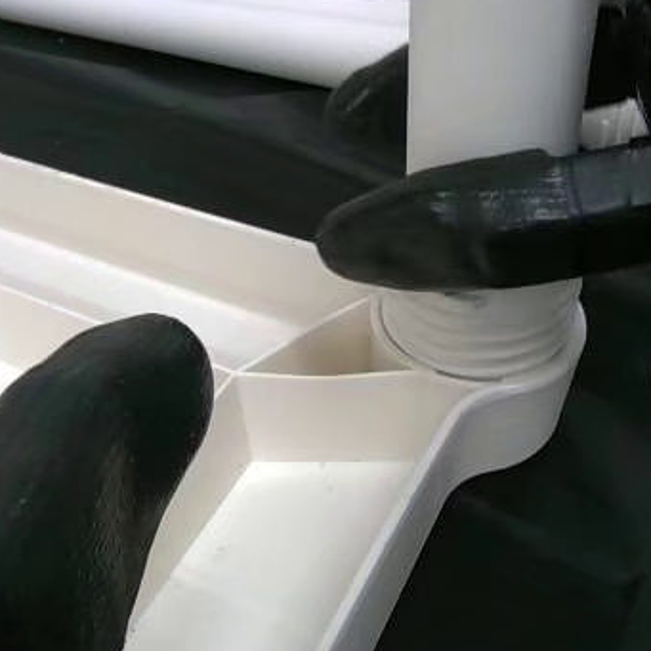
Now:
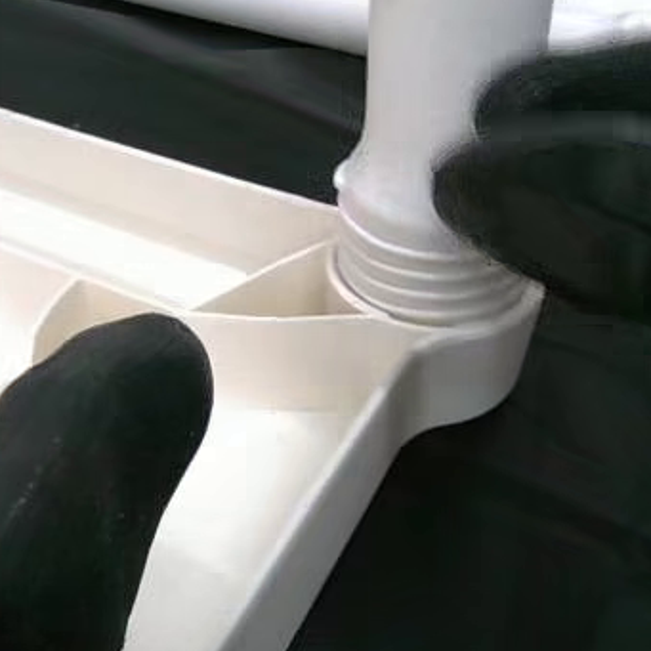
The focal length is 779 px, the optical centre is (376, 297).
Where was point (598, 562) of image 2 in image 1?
[621, 582]
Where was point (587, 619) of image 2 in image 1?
[612, 639]
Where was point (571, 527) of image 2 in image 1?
[593, 549]
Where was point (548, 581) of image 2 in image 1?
[573, 603]
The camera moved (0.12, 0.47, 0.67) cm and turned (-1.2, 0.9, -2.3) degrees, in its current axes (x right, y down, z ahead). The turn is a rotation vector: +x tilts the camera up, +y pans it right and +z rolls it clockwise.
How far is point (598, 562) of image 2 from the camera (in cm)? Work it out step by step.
Same point in image 1: (621, 582)
Lens distortion: small
With the camera's turn undone = (621, 582) rotated by (1.2, -0.9, 2.3) degrees = (595, 572)
Parallax in y = 572 − 562 = 10 px
Pixels from centre = 572 − 297 = 275 px
Depth = (focal length × move down − pixels from centre × move ahead) ÷ parallax = (779 × 0.47 − 275 × 0.67) ÷ 10 = (366.13 − 184.25) ÷ 10 = 181.88 ÷ 10 = 18.2 cm
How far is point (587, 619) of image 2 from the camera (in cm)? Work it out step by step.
Same point in image 1: (612, 639)
Lens distortion: small
With the camera's turn undone = (612, 639) rotated by (1.2, -0.9, 2.3) degrees = (583, 627)
Parallax in y = 627 − 619 = 8 px, too small to triangulate
Depth by eye ≈ 16.6 cm
